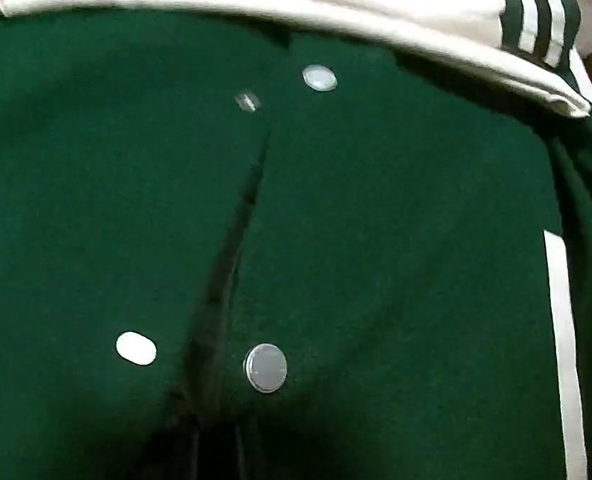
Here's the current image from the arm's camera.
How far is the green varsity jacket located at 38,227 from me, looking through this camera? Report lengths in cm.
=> It's 13 centimeters away.
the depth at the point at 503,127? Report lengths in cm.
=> Roughly 19 centimeters.
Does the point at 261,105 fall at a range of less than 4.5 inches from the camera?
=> nope
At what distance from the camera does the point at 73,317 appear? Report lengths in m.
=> 0.12 meters from the camera.
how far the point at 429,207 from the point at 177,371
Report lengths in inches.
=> My estimate is 4 inches.
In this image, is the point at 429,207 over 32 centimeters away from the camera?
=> nope
